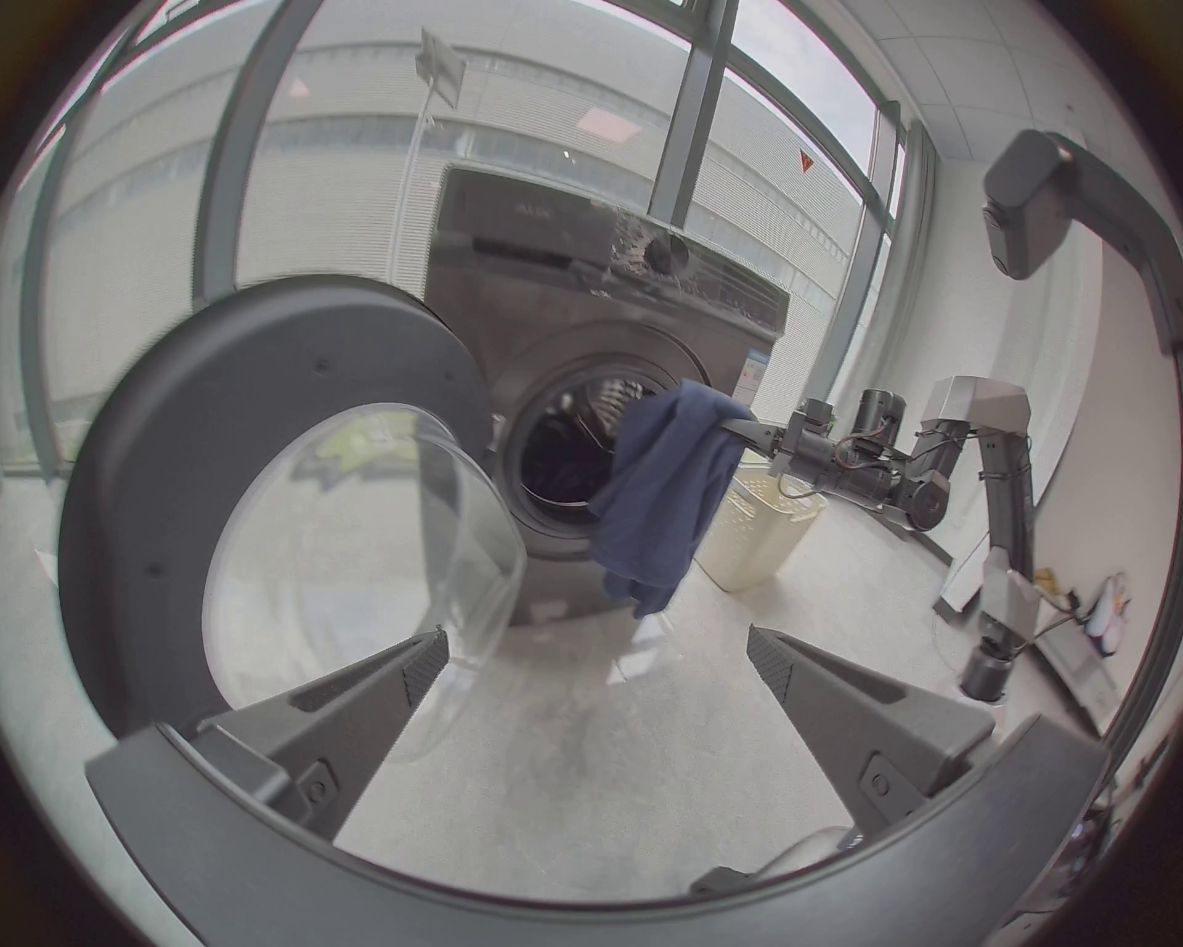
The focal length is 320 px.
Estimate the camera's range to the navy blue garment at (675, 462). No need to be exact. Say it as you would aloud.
thirty-eight centimetres

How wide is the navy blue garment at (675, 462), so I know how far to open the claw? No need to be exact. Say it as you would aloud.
fifteen centimetres

